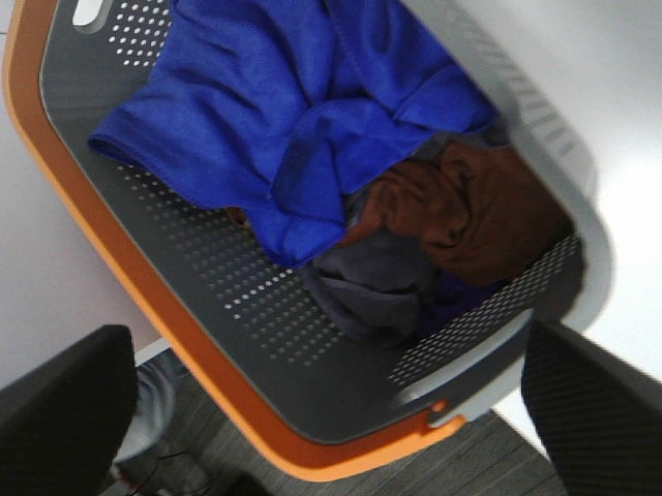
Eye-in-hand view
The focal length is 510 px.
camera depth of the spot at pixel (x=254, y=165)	40.7 centimetres
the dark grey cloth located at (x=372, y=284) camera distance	40.5 centimetres
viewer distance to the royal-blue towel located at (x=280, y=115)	38.9 centimetres
